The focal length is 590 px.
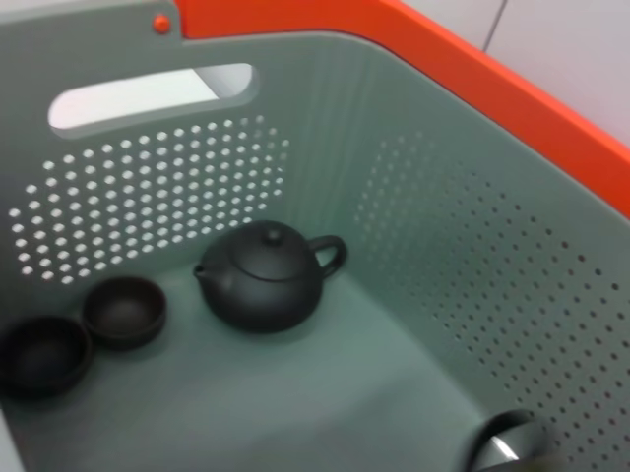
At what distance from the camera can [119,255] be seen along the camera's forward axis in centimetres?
36.8

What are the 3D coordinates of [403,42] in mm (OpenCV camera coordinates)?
(45, -108, 330)

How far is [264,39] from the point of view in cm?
32.3

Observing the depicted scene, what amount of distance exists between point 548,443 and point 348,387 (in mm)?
117

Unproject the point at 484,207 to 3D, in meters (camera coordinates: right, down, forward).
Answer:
(0.089, -0.017, 0.324)

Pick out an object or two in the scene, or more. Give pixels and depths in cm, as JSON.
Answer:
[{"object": "black teapot", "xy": [267, 275], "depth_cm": 36.5}]

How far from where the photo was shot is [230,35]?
1.029 ft

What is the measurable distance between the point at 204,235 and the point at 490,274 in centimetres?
18.6

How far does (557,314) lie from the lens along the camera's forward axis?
1.021ft

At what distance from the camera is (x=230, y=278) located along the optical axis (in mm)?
365

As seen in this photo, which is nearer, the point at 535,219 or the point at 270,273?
the point at 535,219

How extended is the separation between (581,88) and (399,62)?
0.100 m

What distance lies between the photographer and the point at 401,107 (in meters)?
0.345

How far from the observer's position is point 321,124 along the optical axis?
0.378 metres

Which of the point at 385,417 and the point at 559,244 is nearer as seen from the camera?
the point at 559,244

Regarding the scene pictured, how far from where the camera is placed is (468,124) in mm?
315

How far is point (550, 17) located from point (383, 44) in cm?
9.1
